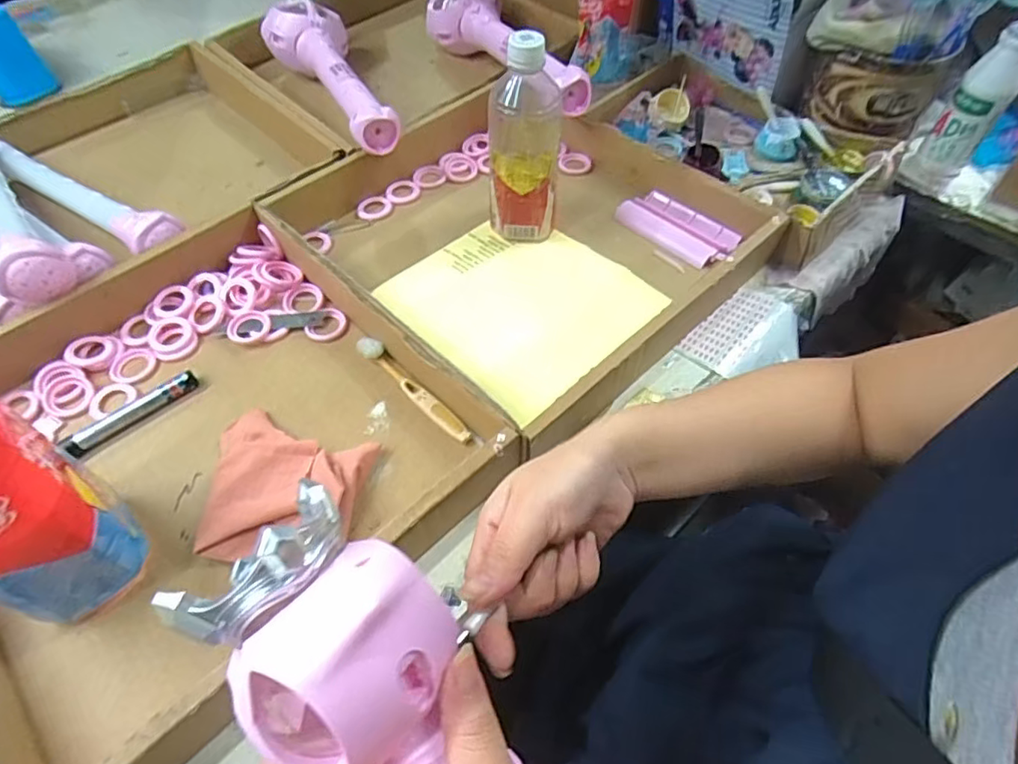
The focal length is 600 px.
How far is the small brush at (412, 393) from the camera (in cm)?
49.8
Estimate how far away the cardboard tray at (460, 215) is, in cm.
59.2
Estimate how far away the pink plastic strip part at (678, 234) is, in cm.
61.2
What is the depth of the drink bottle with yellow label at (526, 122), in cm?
55.2
